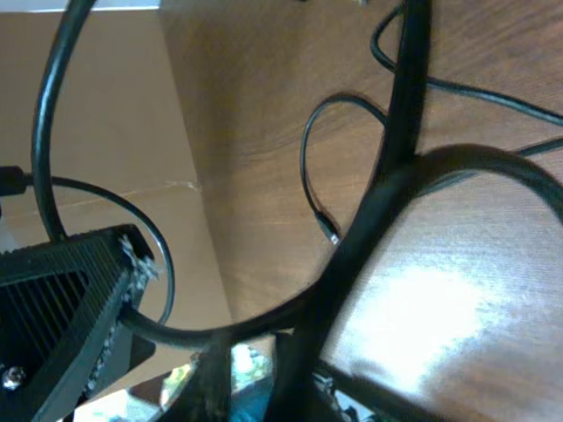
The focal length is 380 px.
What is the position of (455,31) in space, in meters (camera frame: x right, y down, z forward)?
(0.125, -0.130, 0.281)

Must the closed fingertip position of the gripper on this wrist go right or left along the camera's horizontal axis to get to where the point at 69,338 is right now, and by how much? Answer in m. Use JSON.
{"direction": "left", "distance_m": 0.059}

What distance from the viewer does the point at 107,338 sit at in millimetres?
125

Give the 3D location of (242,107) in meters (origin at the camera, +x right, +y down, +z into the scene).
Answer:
(-0.064, -0.167, 0.608)

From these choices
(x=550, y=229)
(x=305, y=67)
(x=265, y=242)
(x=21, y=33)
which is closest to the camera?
(x=550, y=229)

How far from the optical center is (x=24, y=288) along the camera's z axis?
121 mm

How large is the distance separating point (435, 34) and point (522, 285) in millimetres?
196

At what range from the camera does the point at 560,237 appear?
25.6 cm

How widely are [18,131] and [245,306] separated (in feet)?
1.93

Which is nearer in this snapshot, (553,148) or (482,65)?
(553,148)

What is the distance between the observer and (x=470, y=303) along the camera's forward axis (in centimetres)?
32.4

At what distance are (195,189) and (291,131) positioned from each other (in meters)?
0.46

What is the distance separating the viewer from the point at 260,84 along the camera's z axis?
1.771 feet

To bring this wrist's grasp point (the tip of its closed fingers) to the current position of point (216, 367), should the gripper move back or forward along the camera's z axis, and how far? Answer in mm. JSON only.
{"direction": "back", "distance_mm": 24}

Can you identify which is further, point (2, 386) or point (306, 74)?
point (306, 74)

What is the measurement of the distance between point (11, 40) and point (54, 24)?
0.305 feet

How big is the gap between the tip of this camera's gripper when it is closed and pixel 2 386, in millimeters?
89

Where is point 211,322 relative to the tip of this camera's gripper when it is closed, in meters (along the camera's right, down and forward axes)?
(-0.161, 0.233, 0.805)

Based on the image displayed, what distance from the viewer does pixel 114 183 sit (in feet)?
2.67

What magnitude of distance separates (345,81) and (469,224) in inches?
7.25

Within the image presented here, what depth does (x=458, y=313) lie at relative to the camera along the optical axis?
13.32 inches

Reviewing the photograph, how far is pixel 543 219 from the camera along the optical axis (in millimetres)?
261

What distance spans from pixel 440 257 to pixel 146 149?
2.299ft

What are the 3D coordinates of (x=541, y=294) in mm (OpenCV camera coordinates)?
(179, 58, 274)

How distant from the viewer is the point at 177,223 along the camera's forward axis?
0.87 meters

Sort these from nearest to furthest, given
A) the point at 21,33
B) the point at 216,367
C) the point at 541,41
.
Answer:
the point at 216,367 < the point at 541,41 < the point at 21,33

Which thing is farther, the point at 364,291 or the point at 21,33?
the point at 21,33
